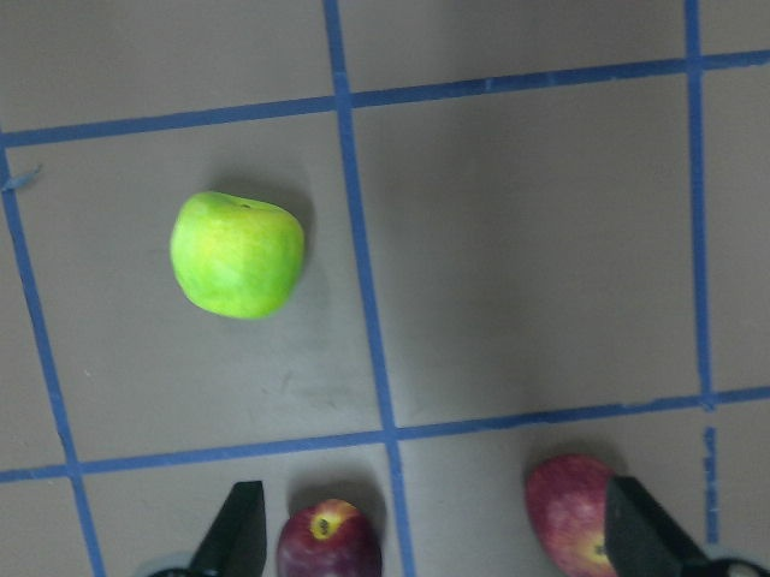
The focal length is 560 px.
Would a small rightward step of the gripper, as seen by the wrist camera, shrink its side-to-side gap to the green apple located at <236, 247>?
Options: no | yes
no
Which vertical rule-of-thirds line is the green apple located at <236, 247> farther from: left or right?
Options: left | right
right
